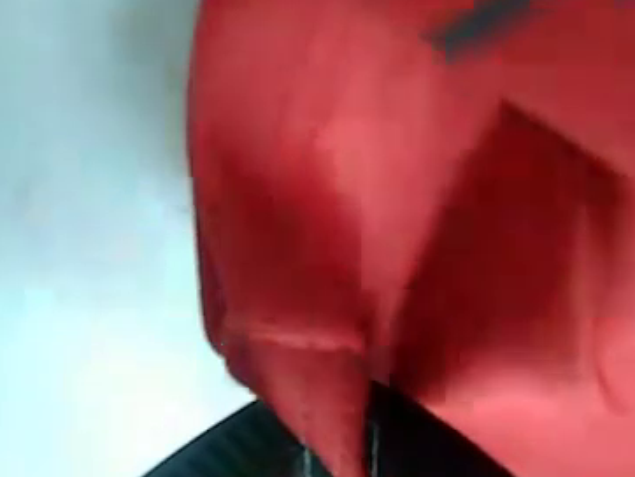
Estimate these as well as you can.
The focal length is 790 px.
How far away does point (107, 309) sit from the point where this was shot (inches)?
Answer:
5.6 in.
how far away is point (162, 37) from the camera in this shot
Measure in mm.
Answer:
108 mm.
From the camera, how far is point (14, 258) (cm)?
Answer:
14.0 cm.
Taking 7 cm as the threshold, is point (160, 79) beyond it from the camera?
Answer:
Yep.
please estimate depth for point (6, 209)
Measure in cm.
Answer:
13.3 cm.
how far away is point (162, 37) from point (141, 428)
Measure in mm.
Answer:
86 mm.
